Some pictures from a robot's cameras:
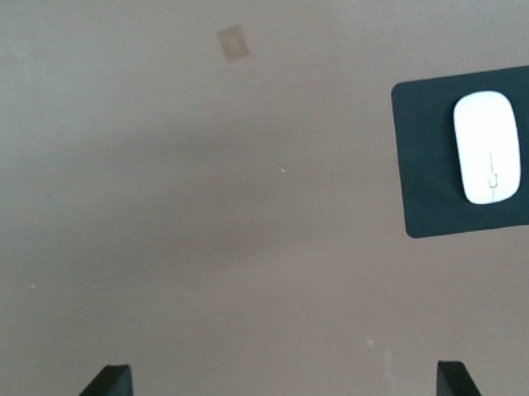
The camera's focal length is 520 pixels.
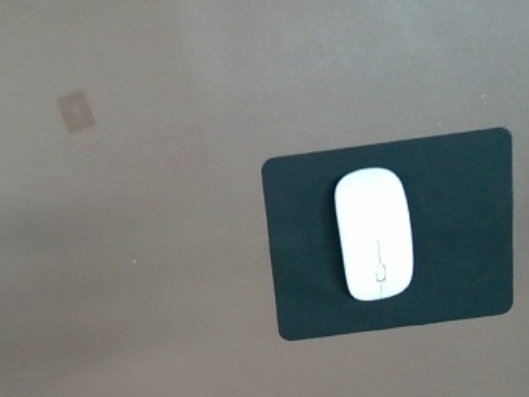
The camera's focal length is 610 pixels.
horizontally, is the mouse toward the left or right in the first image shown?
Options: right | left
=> right
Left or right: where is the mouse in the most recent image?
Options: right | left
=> right
